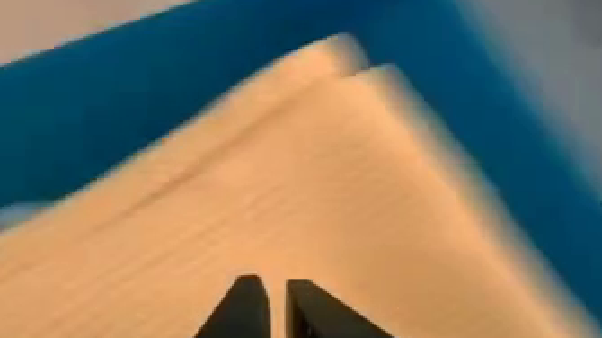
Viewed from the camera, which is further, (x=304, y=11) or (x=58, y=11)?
(x=58, y=11)

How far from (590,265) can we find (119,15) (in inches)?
6.71

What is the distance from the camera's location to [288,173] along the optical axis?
0.145m

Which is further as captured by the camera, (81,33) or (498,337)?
(81,33)

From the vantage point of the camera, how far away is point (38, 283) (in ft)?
0.404

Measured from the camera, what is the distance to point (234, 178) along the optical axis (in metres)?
0.140

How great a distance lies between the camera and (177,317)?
12.9cm

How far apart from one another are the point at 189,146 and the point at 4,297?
5.4 cm

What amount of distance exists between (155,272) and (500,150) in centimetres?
9.9

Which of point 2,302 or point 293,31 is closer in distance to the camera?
point 2,302

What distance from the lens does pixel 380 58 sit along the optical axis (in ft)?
0.555

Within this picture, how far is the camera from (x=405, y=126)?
0.153m

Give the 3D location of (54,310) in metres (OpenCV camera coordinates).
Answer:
(-0.055, 0.032, 0.123)

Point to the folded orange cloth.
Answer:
(189,290)

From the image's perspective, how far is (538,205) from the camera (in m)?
0.167

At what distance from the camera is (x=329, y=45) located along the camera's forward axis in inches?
6.21

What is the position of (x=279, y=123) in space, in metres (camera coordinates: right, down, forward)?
(-0.006, -0.011, 0.146)

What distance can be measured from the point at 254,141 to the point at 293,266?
0.032 metres
